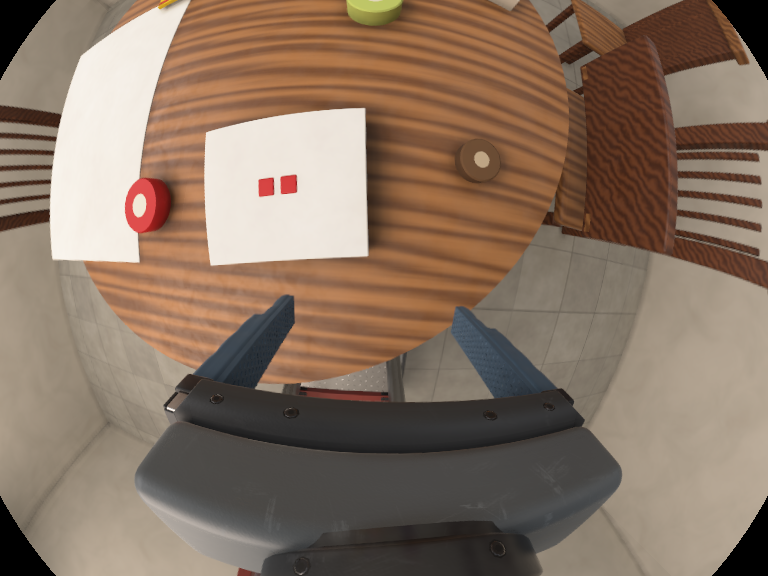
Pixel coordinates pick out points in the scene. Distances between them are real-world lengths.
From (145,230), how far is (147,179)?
10.4 centimetres

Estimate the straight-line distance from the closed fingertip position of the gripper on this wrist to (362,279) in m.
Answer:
0.275

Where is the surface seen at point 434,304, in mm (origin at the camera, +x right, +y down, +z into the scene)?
(97, 32, 500)

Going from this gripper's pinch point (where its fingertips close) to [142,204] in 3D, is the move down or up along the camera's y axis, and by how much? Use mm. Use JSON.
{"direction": "up", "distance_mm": 189}

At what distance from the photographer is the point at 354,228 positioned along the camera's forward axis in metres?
0.393

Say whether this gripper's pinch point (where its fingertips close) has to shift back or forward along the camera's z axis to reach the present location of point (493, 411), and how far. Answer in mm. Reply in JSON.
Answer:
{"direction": "back", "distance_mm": 136}

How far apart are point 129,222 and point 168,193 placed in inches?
4.44

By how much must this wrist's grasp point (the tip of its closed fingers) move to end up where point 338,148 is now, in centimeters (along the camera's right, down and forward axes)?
(-6.2, -23.4, 15.1)

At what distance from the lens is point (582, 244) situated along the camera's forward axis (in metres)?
1.288

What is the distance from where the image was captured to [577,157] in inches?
25.86

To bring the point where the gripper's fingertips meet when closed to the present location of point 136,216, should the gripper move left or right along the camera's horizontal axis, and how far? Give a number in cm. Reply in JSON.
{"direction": "left", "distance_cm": 50.1}

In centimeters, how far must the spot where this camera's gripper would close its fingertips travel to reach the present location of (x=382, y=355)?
33.6

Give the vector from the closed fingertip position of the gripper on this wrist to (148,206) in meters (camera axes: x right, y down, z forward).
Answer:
(-0.458, -0.183, 0.148)

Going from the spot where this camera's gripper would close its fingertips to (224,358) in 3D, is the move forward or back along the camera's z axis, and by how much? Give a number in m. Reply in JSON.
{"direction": "back", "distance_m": 0.107}

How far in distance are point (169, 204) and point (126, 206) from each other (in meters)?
0.114

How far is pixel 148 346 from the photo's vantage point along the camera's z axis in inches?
50.27

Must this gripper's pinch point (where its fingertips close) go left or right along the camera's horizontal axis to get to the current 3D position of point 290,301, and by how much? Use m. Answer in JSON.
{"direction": "left", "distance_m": 0.063}

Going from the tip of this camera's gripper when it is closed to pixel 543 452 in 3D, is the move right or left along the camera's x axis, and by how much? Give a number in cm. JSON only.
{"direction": "right", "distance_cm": 5.0}

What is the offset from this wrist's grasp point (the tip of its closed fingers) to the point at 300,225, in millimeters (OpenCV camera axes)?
(-122, -118, 179)

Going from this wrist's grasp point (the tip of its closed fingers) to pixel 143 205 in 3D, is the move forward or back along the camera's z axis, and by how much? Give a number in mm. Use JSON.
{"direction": "forward", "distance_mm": 145}
